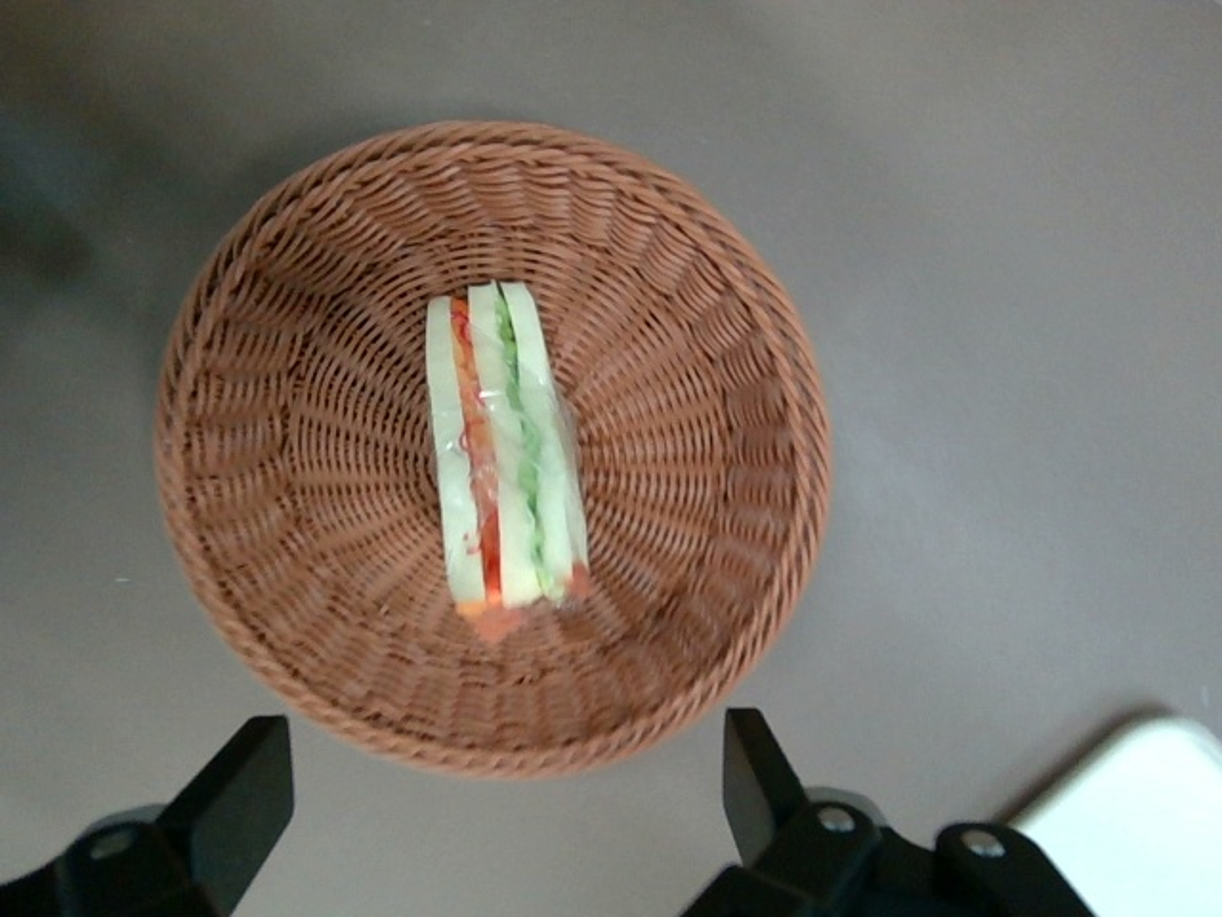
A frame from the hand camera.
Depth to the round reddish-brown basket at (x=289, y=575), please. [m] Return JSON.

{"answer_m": 0.362}

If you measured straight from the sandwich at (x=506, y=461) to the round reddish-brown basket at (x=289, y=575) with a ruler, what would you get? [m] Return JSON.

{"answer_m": 0.157}

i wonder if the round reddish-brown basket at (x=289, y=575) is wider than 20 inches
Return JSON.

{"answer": false}

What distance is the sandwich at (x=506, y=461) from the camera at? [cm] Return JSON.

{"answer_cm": 27.7}

